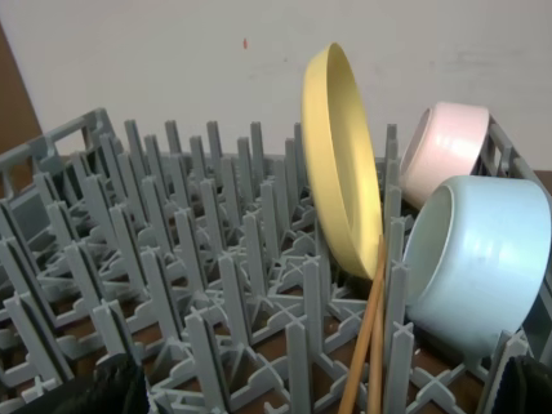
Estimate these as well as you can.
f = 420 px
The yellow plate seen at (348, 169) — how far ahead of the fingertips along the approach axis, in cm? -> Estimated 29.4 cm.
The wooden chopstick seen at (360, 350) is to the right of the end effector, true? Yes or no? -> yes
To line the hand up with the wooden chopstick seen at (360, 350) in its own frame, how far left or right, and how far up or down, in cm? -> The gripper should go 2.8 cm right and 10.8 cm down.
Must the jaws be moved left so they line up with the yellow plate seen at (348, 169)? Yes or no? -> no
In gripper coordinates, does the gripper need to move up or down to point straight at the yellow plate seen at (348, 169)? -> In the end effector's frame, the vertical direction toward the yellow plate seen at (348, 169) is down.
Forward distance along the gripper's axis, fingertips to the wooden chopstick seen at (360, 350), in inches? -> 5.2 in from the fingertips.
